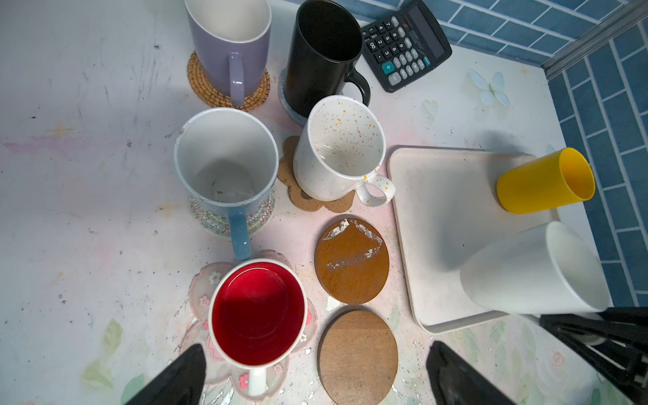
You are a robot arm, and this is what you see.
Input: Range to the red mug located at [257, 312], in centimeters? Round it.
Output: 26 centimeters.
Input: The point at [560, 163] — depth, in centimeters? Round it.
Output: 34 centimeters.
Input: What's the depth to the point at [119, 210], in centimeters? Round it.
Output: 25 centimeters.
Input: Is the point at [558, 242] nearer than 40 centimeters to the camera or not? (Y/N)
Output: Y.
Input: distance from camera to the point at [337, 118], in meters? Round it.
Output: 0.27 meters.
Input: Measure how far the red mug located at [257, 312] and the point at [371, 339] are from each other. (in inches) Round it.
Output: 6 inches.
